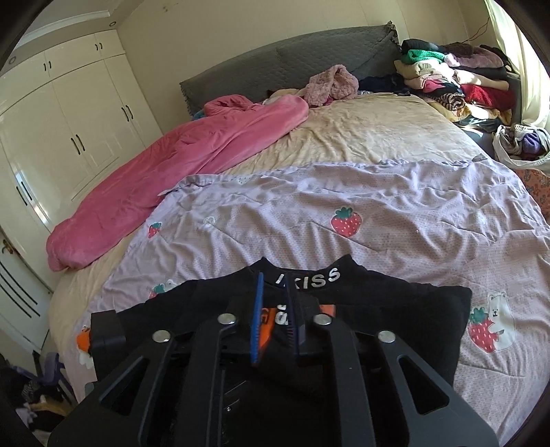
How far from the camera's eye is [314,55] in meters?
1.334

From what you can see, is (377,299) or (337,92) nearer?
(377,299)

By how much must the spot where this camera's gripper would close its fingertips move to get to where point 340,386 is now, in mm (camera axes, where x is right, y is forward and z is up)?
(17, -86, -8)

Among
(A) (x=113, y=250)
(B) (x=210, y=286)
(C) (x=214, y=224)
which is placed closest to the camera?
(B) (x=210, y=286)

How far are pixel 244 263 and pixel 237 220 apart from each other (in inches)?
4.79

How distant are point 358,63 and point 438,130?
47.16 inches

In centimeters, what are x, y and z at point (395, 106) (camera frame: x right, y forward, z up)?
(66.0, 86.4, 64.8)

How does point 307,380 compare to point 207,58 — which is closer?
point 307,380

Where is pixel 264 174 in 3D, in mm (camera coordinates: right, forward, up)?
(-29, 628, 157)

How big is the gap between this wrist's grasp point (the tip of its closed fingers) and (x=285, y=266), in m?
0.218

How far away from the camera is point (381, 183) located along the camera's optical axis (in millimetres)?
405

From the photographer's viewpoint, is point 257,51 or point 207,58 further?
point 207,58

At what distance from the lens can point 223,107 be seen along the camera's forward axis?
1.197 m

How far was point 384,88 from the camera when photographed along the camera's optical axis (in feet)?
3.813

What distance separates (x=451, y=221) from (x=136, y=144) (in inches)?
113.73

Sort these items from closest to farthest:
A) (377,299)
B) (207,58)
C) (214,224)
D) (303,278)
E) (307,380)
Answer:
(307,380) < (377,299) < (303,278) < (214,224) < (207,58)

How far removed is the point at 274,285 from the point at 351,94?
1.449 meters

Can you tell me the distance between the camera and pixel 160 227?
62.8 cm

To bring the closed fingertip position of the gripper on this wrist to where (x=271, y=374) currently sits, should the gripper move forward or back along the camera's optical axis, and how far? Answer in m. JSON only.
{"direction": "forward", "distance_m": 0.074}

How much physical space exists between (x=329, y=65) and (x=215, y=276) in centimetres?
182.4

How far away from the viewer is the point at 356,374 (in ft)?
0.154

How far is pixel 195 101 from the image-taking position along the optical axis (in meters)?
1.840

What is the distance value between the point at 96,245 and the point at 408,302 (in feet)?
3.462

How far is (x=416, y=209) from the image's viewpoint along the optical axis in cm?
31.0

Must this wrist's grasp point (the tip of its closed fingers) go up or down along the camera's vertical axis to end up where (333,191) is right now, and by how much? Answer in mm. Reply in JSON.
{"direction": "up", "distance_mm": 109}

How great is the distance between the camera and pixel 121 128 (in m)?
1.824

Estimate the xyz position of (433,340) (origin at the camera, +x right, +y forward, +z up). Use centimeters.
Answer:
(18.1, 15.9, -12.9)
